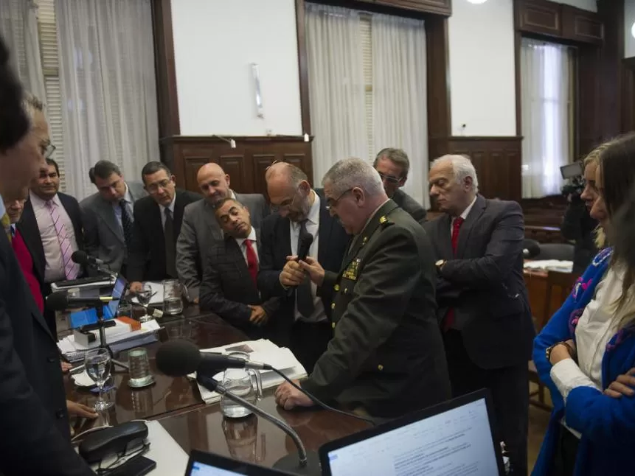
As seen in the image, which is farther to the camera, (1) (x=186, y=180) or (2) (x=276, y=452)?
(1) (x=186, y=180)

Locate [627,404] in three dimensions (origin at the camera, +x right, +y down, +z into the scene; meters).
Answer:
(0.60, 0.32, 0.97)

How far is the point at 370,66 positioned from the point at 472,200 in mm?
4355

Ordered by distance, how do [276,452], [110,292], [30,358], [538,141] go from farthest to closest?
1. [538,141]
2. [110,292]
3. [276,452]
4. [30,358]

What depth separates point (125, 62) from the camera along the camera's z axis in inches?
190

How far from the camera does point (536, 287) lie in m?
3.26

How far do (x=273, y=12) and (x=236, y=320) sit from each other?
3833 millimetres

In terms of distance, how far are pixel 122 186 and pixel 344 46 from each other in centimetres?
342

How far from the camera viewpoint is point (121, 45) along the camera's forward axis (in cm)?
479

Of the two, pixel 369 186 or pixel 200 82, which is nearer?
pixel 369 186

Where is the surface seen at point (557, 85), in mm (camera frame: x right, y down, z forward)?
(3908, -2475, 8165)

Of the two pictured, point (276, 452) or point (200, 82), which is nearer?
point (276, 452)

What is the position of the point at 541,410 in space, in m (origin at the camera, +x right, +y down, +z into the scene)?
(1.46, 1.12, 3.26)

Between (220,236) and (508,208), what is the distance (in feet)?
5.53

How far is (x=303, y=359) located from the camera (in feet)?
8.67

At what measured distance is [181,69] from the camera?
4.82 meters

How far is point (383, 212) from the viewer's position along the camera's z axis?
5.89 feet

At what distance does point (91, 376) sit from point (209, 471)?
92 centimetres

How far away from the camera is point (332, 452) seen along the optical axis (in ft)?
2.89

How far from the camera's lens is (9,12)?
14.1 feet

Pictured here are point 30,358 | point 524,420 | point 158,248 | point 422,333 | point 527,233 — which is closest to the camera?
point 30,358

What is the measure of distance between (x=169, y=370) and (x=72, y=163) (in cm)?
419

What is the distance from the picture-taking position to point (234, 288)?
2.67 metres
